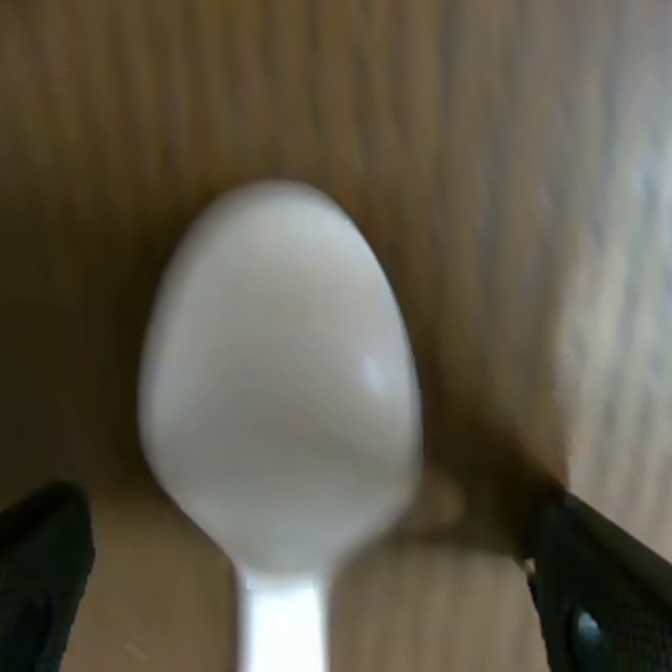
TCP lateral offset to the white spoon:
0.1 inches to the left
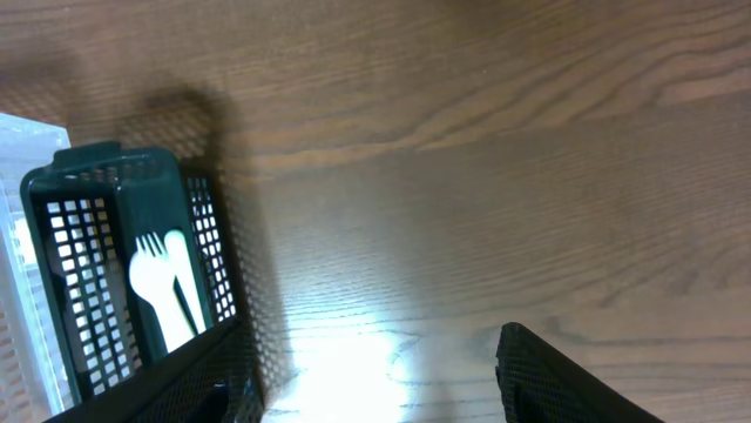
TCP lateral offset to the green basket at pixel 106,212:
10.1 inches to the left
